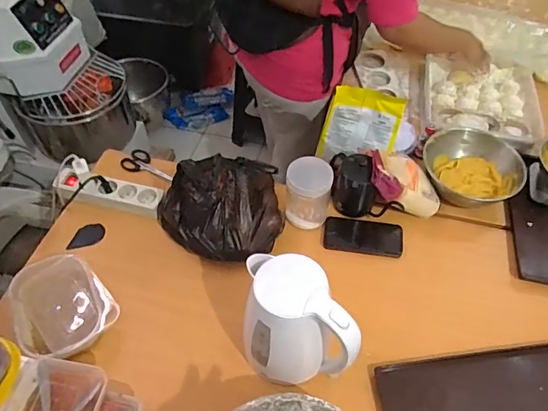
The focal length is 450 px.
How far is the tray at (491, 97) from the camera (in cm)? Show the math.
Endpoints: (424, 95), (541, 112)
True size ~ 31.8 cm
Size in the image = sqrt((541 - 424)**2 + (112 - 95)**2) = 118 px
Depth = focal length * true size / size in the image = 450 * 31.8 / 118 = 121.3 cm
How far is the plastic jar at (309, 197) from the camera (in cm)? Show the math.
Endpoints: (309, 156), (308, 229)
True size ~ 15.1 cm
Size in the image = sqrt((309 - 308)**2 + (229 - 156)**2) = 73 px
Depth = focal length * true size / size in the image = 450 * 15.1 / 73 = 93.1 cm
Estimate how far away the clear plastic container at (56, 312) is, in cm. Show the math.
Endpoints: (10, 305), (119, 306)
True size ~ 19.1 cm
Size in the image = sqrt((119 - 10)**2 + (306 - 305)**2) = 109 px
Depth = focal length * true size / size in the image = 450 * 19.1 / 109 = 78.9 cm
